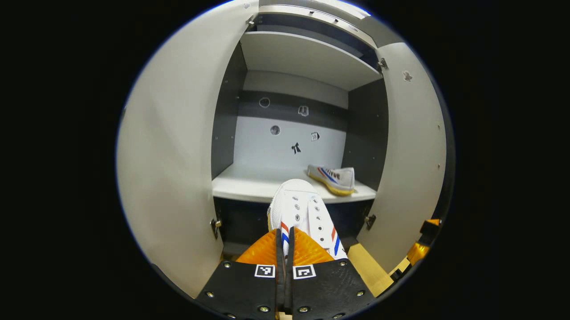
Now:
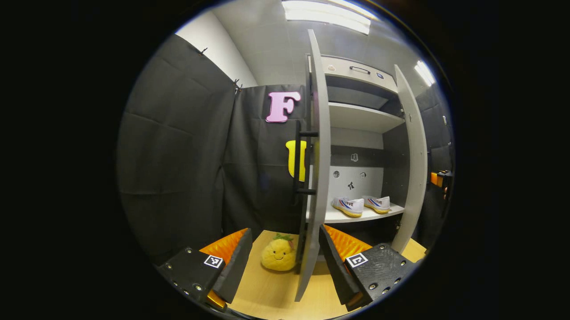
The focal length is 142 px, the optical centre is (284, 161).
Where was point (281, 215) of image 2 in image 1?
hidden
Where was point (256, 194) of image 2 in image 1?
hidden
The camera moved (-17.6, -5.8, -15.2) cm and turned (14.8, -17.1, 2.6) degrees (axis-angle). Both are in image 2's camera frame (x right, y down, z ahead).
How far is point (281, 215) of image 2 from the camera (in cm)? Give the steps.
Match in image 1: hidden, so can't triangulate
Estimated depth ≈ 103.4 cm
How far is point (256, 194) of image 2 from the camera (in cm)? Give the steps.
Match in image 1: hidden, so can't triangulate
Estimated depth ≈ 108.8 cm
